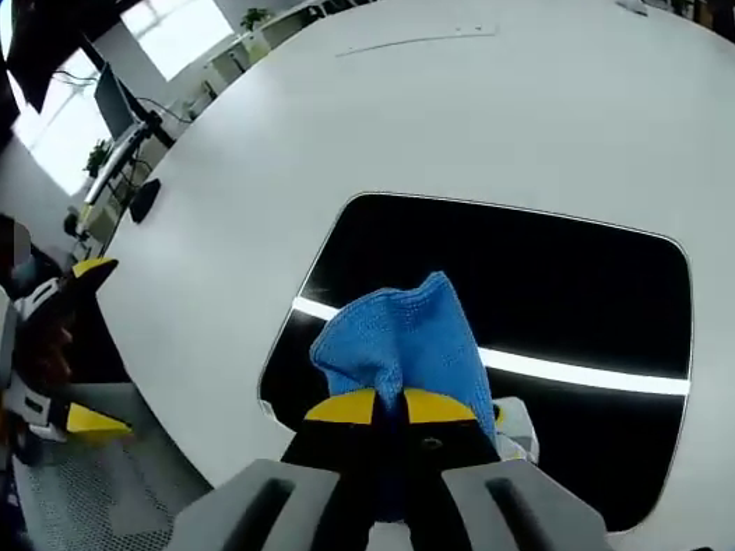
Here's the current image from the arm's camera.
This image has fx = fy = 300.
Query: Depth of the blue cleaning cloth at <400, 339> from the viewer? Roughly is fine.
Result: 12 cm
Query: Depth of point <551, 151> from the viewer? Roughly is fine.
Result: 17 cm
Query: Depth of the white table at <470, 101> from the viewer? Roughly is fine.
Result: 23 cm
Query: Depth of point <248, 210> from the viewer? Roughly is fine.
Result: 26 cm
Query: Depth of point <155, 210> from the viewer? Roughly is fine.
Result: 39 cm
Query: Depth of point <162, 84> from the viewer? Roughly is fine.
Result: 276 cm
